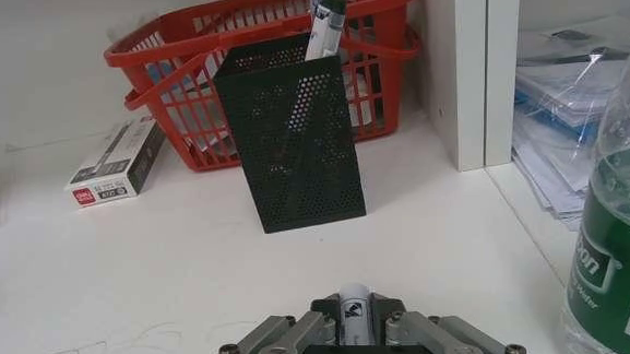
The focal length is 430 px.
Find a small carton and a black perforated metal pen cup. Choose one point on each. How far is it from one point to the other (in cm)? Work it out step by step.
Small carton: at (114, 174), depth: about 37.1 cm
Black perforated metal pen cup: at (286, 104), depth: about 24.4 cm
Gap across the image: about 16.8 cm
Depth gap = 37.1 - 24.4 = 12.7 cm
Total distance = sqrt(gap across the image^2 + depth gap^2) = sqrt(16.8^2 + 12.7^2) = 21.1 cm
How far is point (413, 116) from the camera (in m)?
0.40
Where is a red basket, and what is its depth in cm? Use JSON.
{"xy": [171, 57], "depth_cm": 30.7}
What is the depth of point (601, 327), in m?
0.15
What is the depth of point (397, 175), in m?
0.33
